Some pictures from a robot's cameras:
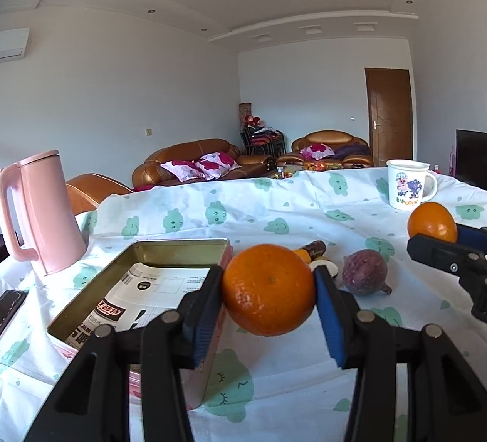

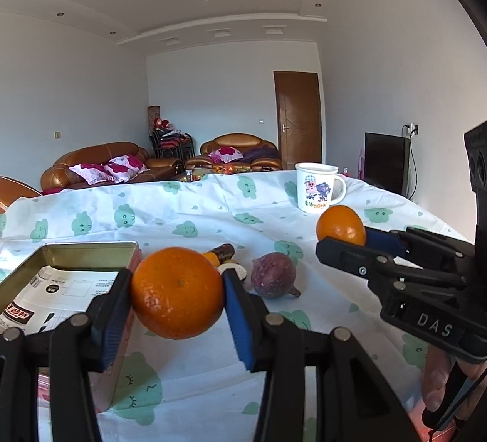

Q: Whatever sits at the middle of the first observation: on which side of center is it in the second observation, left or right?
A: left
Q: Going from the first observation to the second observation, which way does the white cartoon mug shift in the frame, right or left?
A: left
